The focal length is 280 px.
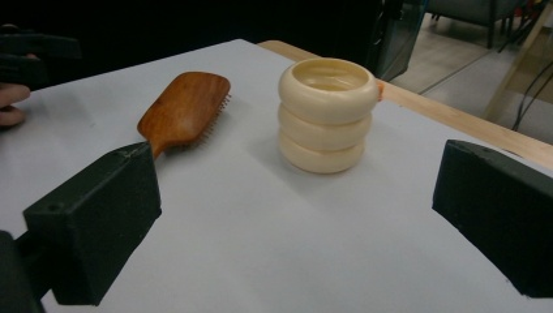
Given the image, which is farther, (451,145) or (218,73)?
(218,73)

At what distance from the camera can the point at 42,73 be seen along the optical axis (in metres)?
0.29

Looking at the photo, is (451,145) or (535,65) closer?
(451,145)

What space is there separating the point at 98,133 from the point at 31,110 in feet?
0.44

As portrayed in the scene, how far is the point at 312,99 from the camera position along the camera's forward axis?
260mm

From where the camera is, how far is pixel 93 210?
0.203 ft

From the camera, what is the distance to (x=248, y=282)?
224 mm

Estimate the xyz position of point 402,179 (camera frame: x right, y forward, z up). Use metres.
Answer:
(0.141, 0.316, -0.026)

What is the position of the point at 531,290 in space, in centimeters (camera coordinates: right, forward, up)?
(5.7, 6.3, -3.0)

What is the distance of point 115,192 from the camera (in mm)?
69

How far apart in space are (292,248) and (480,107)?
2.12 metres

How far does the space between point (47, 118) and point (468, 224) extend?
0.49 m

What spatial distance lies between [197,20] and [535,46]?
133.3 cm

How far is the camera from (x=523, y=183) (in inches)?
2.51

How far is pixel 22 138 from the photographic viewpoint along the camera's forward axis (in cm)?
35.6

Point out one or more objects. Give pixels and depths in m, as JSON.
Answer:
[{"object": "cream ribbed cup", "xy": [329, 116], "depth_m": 0.267}]

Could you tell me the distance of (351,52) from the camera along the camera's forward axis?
5.017 feet

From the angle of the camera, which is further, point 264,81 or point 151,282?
point 264,81
